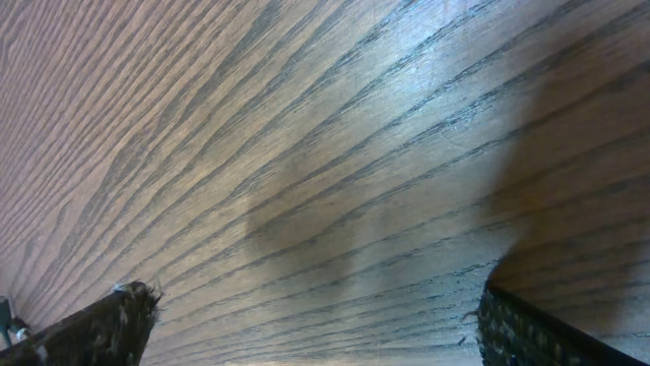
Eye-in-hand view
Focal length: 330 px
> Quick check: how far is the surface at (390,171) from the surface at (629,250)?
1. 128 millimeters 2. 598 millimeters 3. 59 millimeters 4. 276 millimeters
3
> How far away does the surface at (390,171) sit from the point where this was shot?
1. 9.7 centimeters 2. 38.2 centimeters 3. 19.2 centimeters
1
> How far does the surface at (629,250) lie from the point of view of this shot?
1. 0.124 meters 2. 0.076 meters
2
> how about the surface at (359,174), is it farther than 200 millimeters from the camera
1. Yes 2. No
2
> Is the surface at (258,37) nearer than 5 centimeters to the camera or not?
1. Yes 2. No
2
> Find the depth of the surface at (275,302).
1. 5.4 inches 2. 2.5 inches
1
